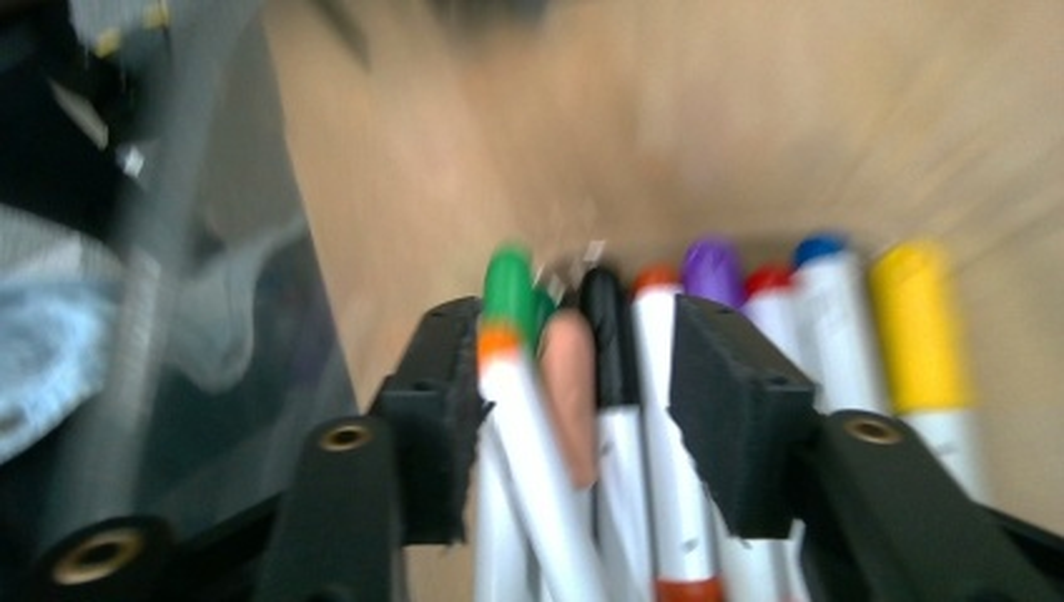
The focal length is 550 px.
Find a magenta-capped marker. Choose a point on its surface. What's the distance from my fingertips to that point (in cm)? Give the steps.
Where the fingertips would meet: pixel (574, 332), depth ≈ 11.2 cm
Magenta-capped marker: pixel (711, 259), depth ≈ 16.1 cm
Ahead = object depth - fingertip depth = 16.1 - 11.2 = 4.9 cm
Right of the fingertips ≈ 4.4 cm
Down from the fingertips ≈ -1.9 cm
Distance = sqrt(ahead^2 + right^2 + down^2) = sqrt(4.9^2 + 4.4^2 + (-1.9)^2) = 6.9 cm
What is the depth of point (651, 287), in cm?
16.4
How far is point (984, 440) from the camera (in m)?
0.149
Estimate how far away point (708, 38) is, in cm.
20.2
